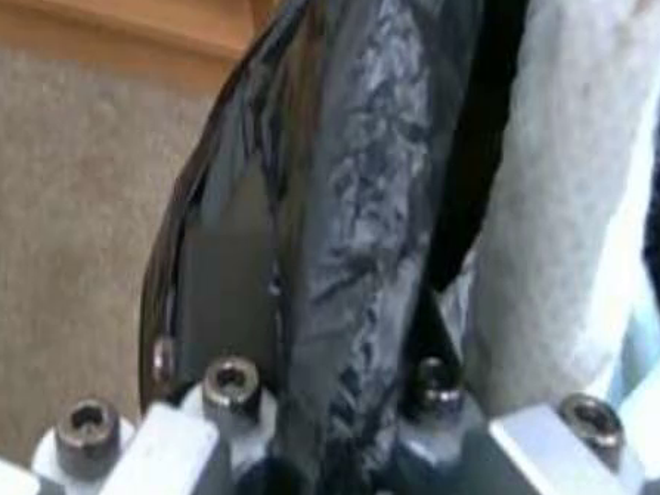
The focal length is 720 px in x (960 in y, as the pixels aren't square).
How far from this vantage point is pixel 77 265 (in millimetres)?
673

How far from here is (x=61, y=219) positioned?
27.14 inches

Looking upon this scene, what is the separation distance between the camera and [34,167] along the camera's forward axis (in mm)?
702

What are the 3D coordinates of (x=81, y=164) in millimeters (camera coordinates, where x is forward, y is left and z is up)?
(732, 264, 66)

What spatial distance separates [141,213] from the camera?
2.419 feet

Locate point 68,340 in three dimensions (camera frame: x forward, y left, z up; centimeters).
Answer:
(63.5, 24.0, -6.4)

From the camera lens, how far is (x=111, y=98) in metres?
0.791

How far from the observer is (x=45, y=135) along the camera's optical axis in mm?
725

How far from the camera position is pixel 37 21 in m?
0.749

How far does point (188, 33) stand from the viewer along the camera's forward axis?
2.611ft

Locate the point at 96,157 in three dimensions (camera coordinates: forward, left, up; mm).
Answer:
(745, 252, 73)

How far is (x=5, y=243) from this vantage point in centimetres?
64.8
